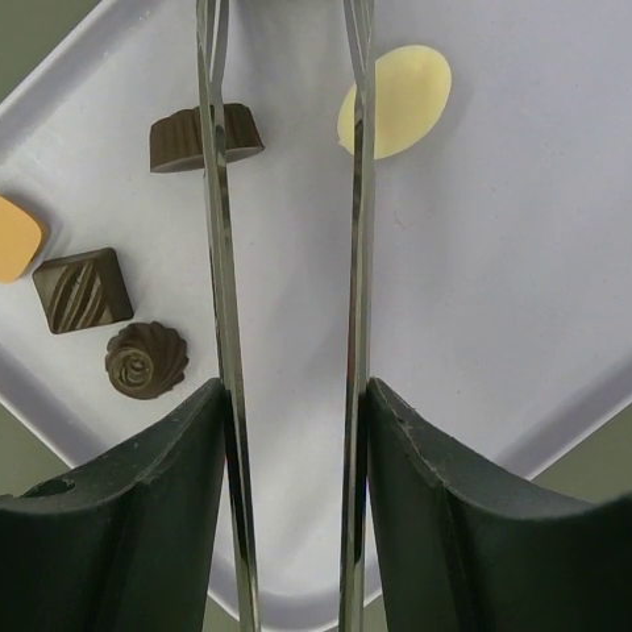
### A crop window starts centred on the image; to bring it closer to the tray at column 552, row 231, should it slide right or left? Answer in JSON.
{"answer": "right"}

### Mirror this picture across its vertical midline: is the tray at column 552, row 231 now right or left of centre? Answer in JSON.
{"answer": "left"}

